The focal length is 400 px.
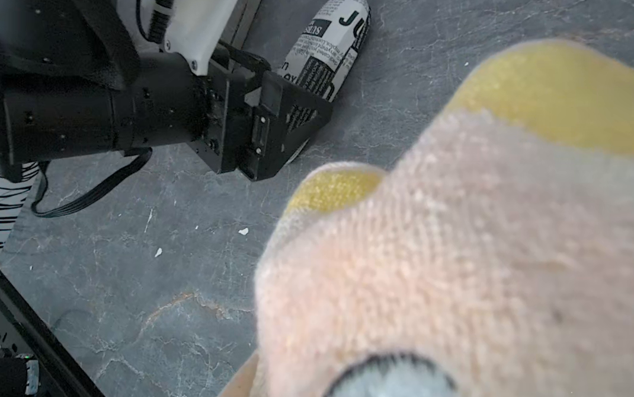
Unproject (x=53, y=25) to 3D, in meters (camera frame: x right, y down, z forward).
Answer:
(-0.111, -0.068, 0.170)

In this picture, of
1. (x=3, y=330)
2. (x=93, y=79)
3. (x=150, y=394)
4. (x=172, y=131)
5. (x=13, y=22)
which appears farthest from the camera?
(x=3, y=330)

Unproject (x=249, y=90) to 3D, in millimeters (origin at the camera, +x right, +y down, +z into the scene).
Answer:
(-40, -62, 242)

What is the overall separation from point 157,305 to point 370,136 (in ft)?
0.863

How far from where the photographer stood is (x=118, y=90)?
21.5cm

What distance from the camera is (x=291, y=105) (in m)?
0.261

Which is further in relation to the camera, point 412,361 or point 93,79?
point 93,79

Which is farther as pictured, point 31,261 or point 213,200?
point 31,261

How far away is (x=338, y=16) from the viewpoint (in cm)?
32.4

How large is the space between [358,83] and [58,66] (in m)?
0.224

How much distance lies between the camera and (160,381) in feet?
1.236

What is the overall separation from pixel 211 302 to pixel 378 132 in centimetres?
20.5

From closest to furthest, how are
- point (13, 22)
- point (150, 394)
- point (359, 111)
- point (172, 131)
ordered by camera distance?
point (13, 22) < point (172, 131) < point (359, 111) < point (150, 394)

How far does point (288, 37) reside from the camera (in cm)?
40.9

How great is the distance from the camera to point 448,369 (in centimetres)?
5.2

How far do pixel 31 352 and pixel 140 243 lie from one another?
190mm

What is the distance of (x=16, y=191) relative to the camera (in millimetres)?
695

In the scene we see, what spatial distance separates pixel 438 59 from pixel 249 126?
6.23 inches

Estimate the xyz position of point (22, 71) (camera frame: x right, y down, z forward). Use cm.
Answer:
(-13.7, -5.5, 19.0)

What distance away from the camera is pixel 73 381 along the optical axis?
0.446 metres

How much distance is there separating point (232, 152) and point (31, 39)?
11.6 centimetres

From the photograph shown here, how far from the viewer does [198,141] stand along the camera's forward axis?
269 mm

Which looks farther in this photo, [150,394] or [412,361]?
[150,394]
